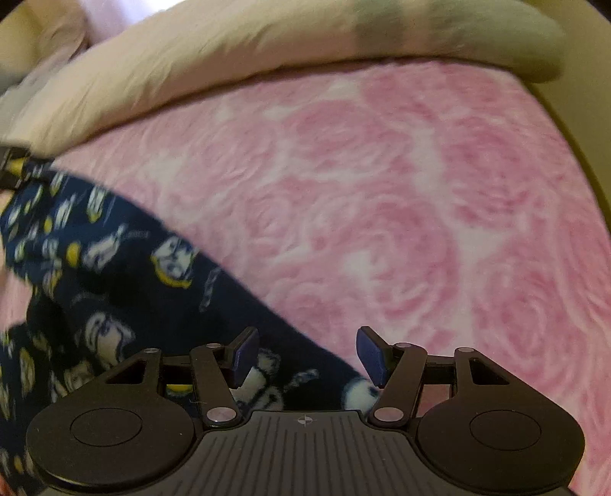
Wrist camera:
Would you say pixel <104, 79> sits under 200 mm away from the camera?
no

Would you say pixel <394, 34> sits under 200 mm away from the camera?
no

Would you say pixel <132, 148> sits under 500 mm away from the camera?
yes

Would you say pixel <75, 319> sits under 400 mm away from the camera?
yes

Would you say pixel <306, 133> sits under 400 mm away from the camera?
yes

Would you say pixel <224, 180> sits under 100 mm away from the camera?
no

